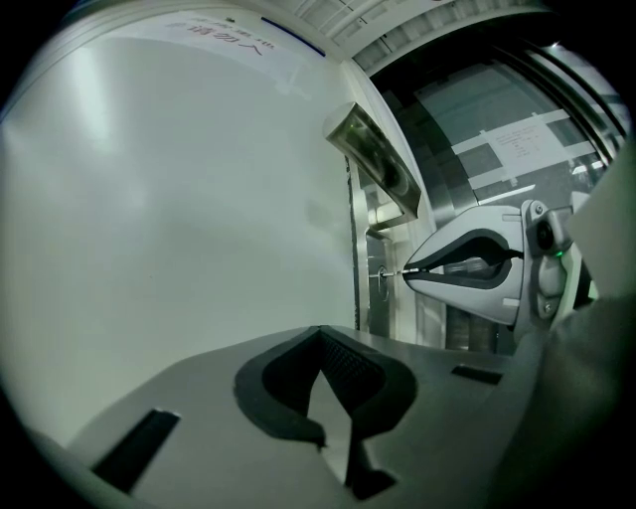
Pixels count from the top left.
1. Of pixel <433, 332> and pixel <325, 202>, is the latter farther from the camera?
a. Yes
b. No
b
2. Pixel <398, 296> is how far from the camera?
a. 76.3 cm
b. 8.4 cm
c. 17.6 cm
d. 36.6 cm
c
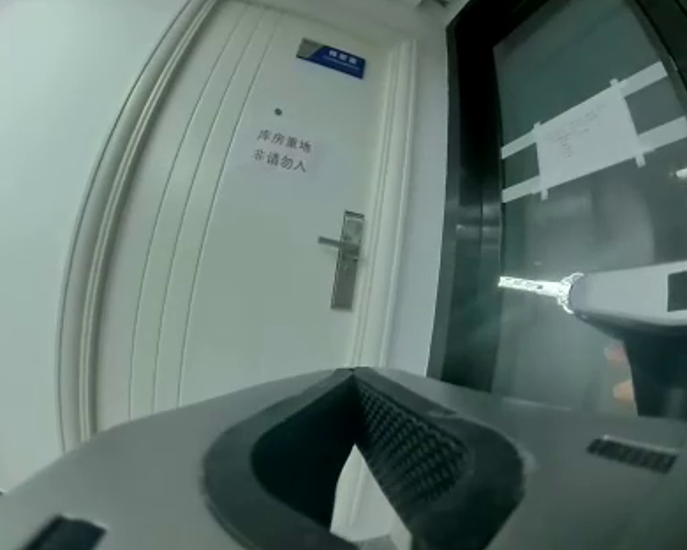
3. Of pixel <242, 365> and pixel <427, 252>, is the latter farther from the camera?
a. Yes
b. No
a
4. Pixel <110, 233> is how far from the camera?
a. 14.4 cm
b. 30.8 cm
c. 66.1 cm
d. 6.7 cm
c
